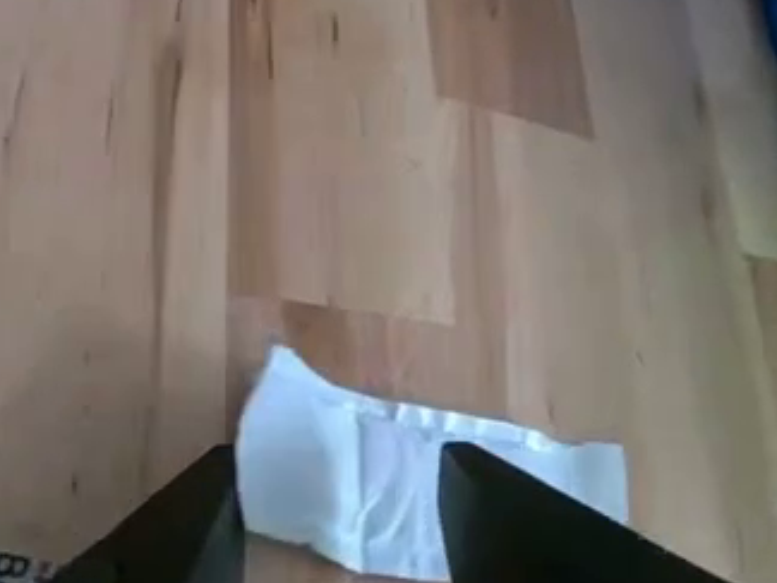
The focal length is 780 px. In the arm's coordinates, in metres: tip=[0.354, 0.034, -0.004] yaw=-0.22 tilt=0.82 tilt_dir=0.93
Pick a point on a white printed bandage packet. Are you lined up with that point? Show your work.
White printed bandage packet: at (336, 447)
Where the gripper would land if lowered straight down: (326, 481)
Offset right in the picture ≈ 0.002 m
Offset up in the picture ≈ 0.006 m
Picture right, in the arm's axes = (cos(yaw), sin(yaw)) = (cos(-0.22), sin(-0.22)) = (0.976, -0.218)
Picture up, in the arm's axes = (-sin(yaw), cos(yaw)) = (0.218, 0.976)
Move = offset right × picture right + offset up × picture up = 0.002 × (0.976, -0.218) + 0.006 × (0.218, 0.976) = (0.003, 0.005) m
Goal = tip + move = (0.354, 0.034) + (0.003, 0.005) = (0.357, 0.039) m
Distance to move = √(0.003² + 0.005²) = 0.006 m
Lined up (within 0.02 m)? 0.006 < 0.02, so yes
